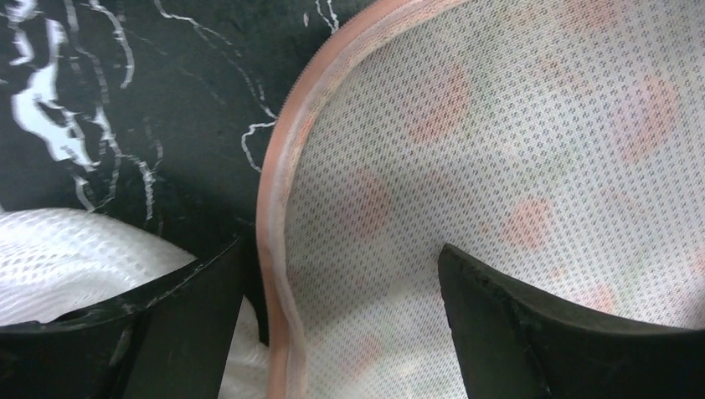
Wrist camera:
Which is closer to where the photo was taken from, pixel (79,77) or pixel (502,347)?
pixel (502,347)
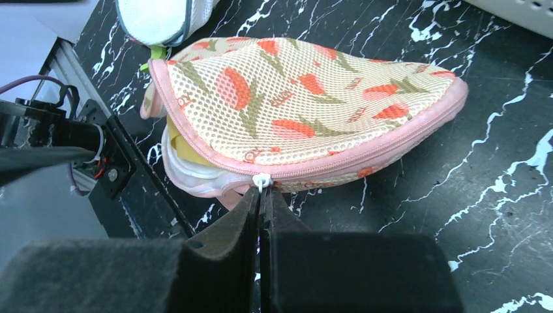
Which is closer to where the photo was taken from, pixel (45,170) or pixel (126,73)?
pixel (126,73)
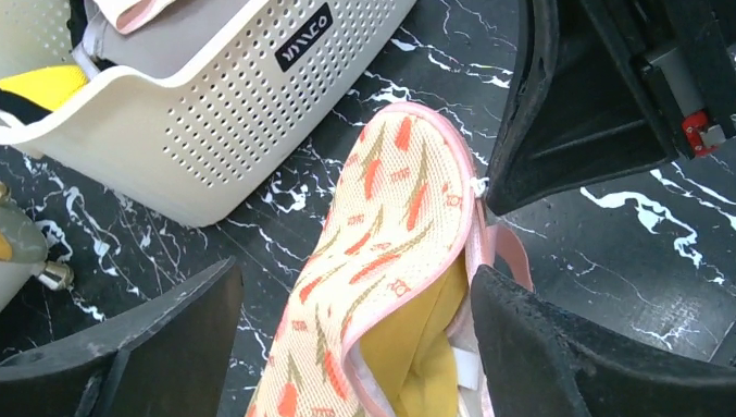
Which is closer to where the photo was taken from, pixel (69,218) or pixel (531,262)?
pixel (531,262)
